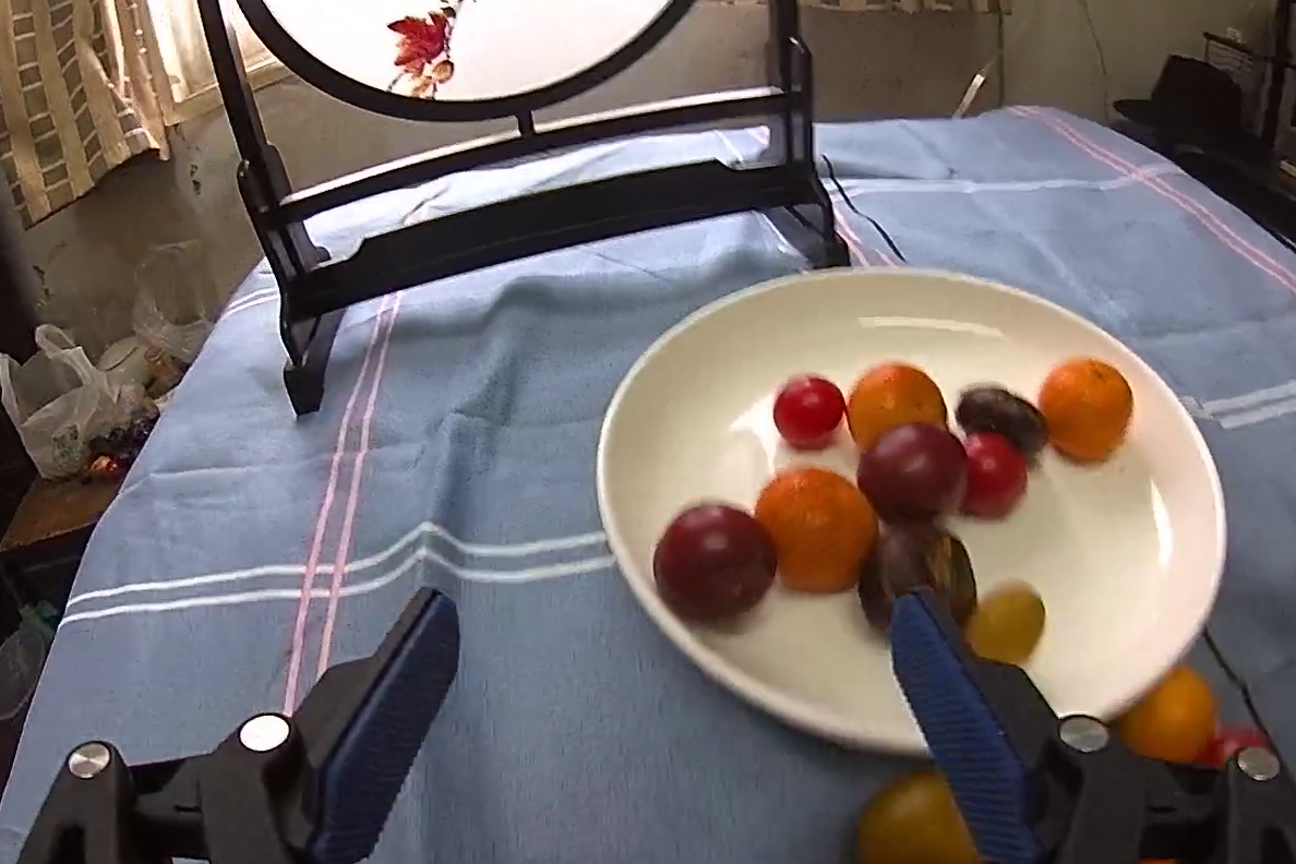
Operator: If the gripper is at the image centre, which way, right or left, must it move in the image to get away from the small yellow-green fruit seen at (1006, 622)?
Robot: Left
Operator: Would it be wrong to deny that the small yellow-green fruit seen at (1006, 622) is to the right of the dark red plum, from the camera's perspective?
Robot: Yes
